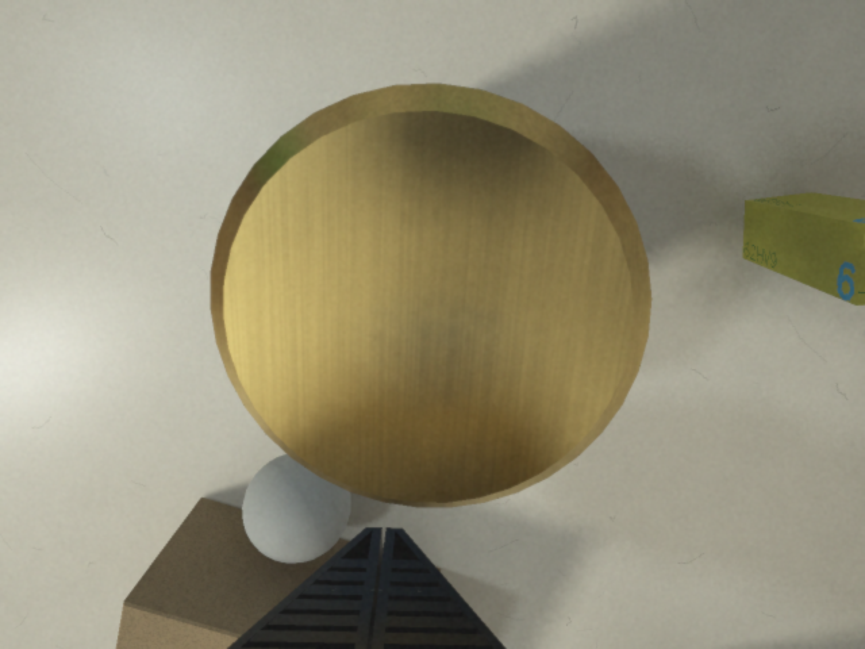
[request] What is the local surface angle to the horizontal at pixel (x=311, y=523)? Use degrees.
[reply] 35
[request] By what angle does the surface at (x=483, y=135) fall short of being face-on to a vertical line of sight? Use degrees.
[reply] 0
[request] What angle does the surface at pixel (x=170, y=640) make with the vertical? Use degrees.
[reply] 90
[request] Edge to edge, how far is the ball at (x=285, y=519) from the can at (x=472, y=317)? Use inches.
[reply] 2.3
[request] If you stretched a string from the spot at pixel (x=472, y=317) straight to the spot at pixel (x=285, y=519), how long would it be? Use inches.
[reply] 5.3
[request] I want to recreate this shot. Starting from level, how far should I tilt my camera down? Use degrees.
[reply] 72
